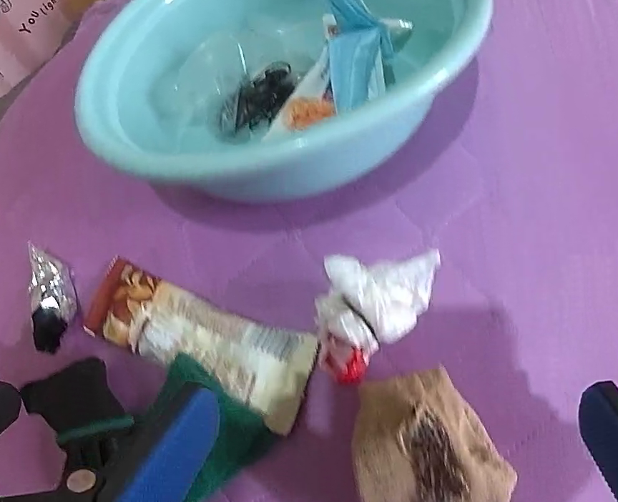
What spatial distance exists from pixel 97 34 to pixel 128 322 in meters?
0.394

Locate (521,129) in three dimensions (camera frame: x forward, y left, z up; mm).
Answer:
(257, -137, 81)

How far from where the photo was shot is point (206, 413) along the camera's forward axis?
0.359 feet

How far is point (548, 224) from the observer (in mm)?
223

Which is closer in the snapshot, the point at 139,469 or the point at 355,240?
the point at 139,469

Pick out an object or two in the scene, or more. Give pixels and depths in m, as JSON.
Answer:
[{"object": "brown sock", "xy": [424, 456], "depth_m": 0.159}]

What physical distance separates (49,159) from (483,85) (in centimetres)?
39.2

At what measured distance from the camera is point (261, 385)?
22.0cm

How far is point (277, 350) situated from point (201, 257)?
0.292ft

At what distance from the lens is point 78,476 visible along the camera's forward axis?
7.5 centimetres

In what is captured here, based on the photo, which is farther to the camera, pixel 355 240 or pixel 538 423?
pixel 355 240

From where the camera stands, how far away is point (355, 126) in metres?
0.173

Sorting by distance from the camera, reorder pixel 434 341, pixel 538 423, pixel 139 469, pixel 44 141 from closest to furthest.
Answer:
pixel 139 469, pixel 538 423, pixel 434 341, pixel 44 141

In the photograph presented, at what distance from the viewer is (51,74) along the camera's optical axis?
0.443 metres

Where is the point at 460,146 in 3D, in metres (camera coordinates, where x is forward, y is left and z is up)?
(0.265, -0.095, 0.068)

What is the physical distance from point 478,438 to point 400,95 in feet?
0.495

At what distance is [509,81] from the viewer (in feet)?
0.911

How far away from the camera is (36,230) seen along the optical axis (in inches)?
13.21
